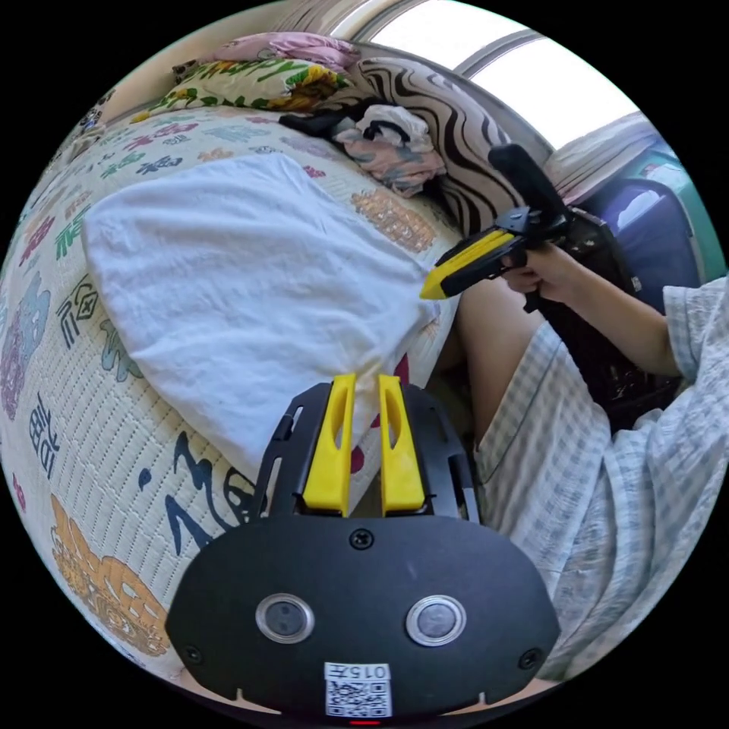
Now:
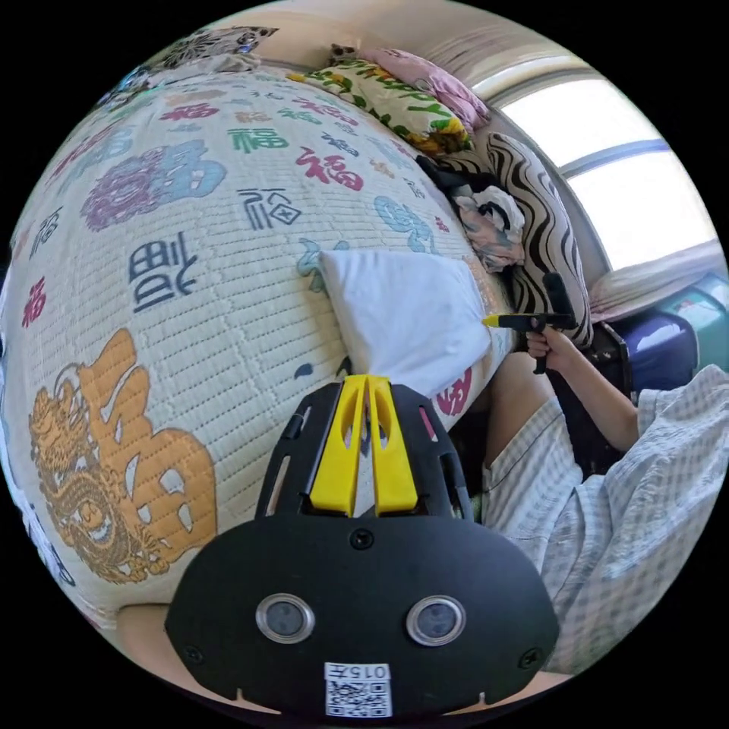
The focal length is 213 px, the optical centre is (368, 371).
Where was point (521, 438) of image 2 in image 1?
[511, 401]
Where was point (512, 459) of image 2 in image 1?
[506, 435]
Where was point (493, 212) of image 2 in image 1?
[383, 130]
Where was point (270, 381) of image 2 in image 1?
[127, 501]
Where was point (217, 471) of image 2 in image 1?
[143, 580]
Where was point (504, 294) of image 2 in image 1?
[439, 214]
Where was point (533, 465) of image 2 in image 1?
[536, 442]
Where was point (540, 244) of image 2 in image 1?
[456, 143]
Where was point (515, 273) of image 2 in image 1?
[443, 185]
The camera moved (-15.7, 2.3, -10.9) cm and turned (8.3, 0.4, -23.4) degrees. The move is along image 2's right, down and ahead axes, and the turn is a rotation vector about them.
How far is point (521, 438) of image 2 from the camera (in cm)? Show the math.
Same point in image 1: (511, 401)
Lens distortion: too large to triangulate
Estimated depth ≈ 37.2 cm
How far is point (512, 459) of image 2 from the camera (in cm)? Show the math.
Same point in image 1: (506, 435)
Lens distortion: too large to triangulate
Estimated depth ≈ 35.4 cm
